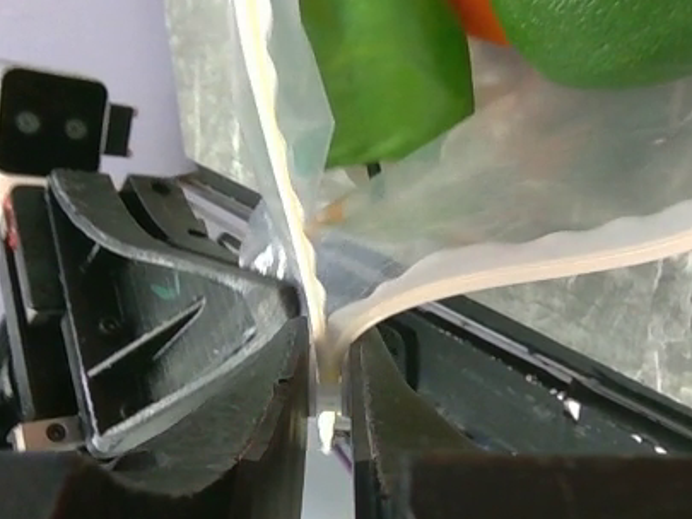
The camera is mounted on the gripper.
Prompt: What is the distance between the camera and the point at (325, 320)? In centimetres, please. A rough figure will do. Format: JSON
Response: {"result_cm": 14}

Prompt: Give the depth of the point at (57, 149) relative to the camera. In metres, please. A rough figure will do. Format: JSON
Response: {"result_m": 0.26}

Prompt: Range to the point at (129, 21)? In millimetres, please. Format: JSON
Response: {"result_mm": 623}

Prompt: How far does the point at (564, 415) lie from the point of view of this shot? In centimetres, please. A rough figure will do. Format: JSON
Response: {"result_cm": 32}

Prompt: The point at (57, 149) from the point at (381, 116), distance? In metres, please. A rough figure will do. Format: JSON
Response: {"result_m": 0.13}

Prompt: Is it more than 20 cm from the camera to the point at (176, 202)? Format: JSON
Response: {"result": true}

